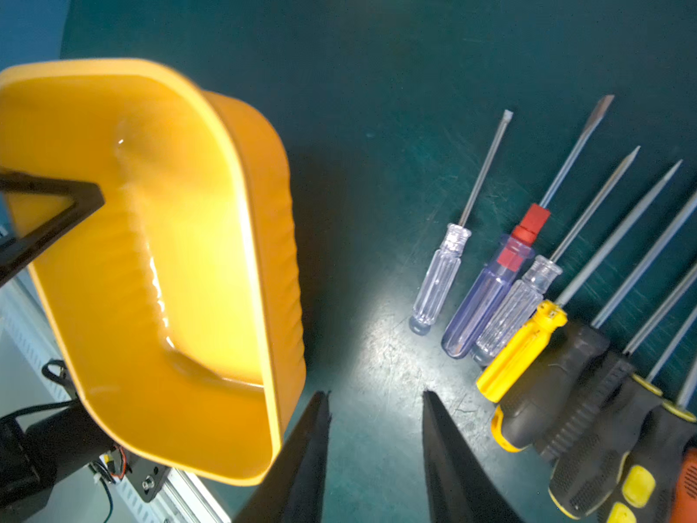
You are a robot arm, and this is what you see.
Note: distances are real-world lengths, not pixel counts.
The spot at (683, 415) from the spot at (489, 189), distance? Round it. Roughly 15 cm
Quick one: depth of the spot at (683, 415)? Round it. Roughly 14 cm
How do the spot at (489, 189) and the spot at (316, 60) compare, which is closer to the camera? The spot at (489, 189)
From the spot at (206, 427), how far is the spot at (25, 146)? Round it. Roughly 21 cm
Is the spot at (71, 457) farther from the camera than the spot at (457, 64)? Yes
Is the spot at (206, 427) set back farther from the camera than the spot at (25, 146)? Yes
